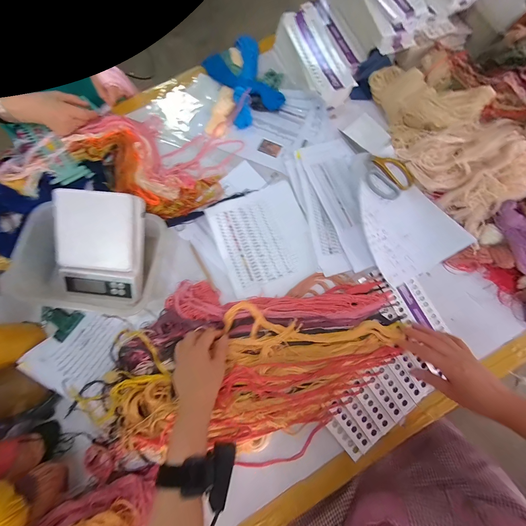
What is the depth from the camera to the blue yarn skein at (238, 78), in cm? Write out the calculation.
Opposite edges: (238, 38), (278, 110)
Real span parallel to the image plane ~ 21.8 cm
Span in pixels = sqrt((278 - 238)**2 + (110 - 38)**2) = 82 px
Focal length ~ 230 px
Depth = focal length * real span / span in pixels = 230 * 21.8 / 82 = 61.1 cm
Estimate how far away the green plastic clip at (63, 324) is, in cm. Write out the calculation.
Opposite edges: (40, 315), (85, 315)
Real span parallel to the image plane ~ 9.1 cm
Span in pixels = 85 - 40 = 45 px
Depth = focal length * real span / span in pixels = 230 * 9.1 / 45 = 46.5 cm
